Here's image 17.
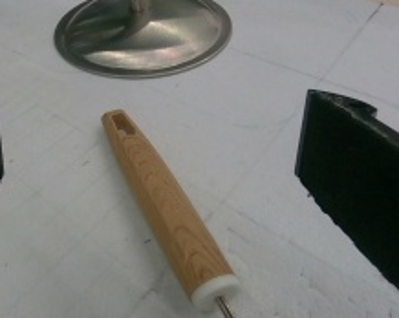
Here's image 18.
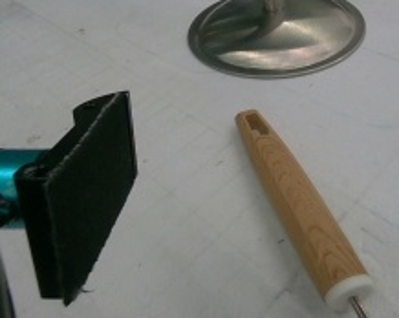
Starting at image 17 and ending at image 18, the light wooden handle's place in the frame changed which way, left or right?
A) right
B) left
A)
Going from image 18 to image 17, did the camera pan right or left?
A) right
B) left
A)
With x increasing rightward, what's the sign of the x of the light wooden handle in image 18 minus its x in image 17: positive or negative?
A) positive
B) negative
A)
